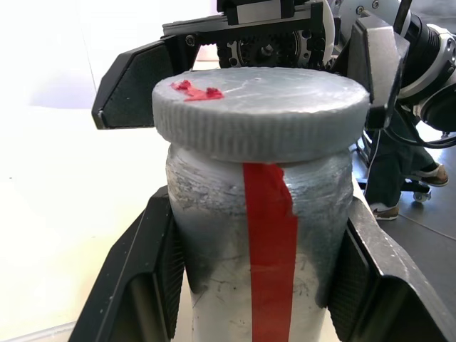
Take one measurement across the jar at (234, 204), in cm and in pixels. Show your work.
True span ≈ 4.2 cm
Opposite edges: (172, 204), (349, 204)
Span in pixels = 349 - 172 = 177 px
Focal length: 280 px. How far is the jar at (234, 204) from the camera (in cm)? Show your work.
Distance = focal length * true span / span in pixels = 280 * 4.2 / 177 = 6.6 cm
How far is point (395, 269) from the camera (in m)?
0.06
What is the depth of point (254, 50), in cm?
13.0
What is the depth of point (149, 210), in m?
0.07
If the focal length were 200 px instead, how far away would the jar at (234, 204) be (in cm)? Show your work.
Distance = focal length * true span / span in pixels = 200 * 4.2 / 177 = 4.7 cm
